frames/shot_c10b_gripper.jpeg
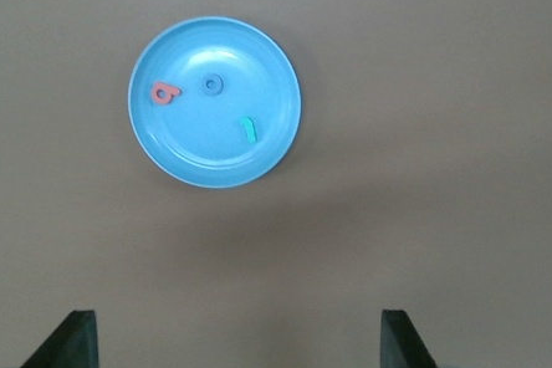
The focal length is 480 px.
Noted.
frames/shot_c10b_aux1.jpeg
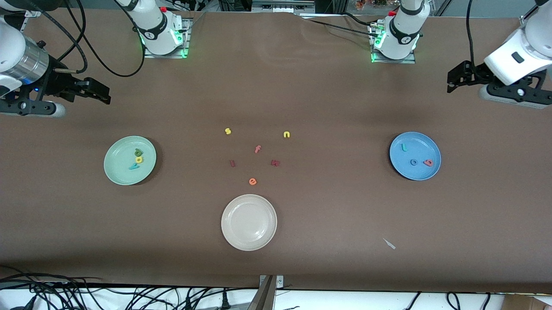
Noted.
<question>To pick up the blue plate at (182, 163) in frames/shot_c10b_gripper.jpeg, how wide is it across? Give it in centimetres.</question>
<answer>19.9 centimeters.</answer>
